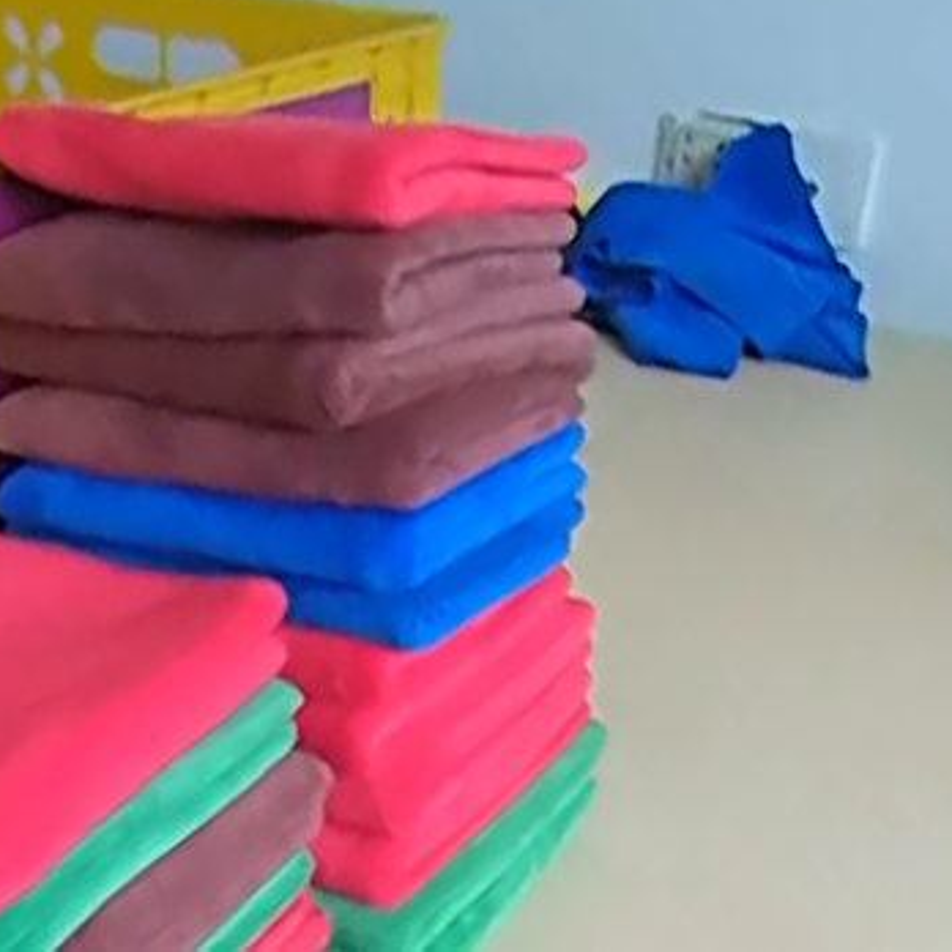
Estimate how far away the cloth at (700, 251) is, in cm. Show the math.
Edge pixels: (566, 268), (849, 268)
True size ≈ 21.9 cm
Apparent size = 849 - 566 = 283 px
Focal length ≈ 1670 px
Depth = focal length · true size / apparent size = 1670 · 21.9 / 283 = 129.2 cm
